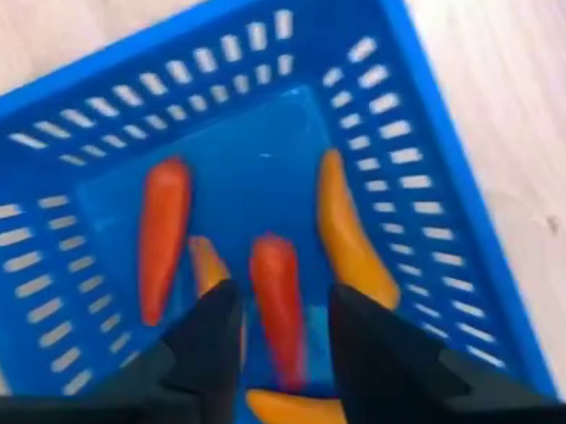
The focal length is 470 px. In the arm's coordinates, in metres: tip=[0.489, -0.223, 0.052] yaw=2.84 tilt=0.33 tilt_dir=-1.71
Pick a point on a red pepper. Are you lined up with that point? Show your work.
Red pepper: pixel (277, 303)
Spot straight below the gripper: (286, 280)
Error right in the picture ≈ -0.002 m
Error up in the picture ≈ -0.008 m
Picture right, in the arm's axes = (cos(yaw), sin(yaw)) = (cos(2.84), sin(2.84)) = (-0.955, 0.297)
Picture up, in the arm's axes = (-sin(yaw), cos(yaw)) = (-0.297, -0.955)
Move = error right · picture right + error up · picture up = -0.002 · (-0.955, 0.297) + (-0.008) · (-0.297, -0.955) = (0.004, 0.007) m
New position = tip + move = (0.489, -0.223) + (0.004, 0.007) = (0.493, -0.216) m
Length of the move = √(0.004² + 0.007²) = 0.008 m
Lined up (within 0.02 m)? 0.008 < 0.02, so yes
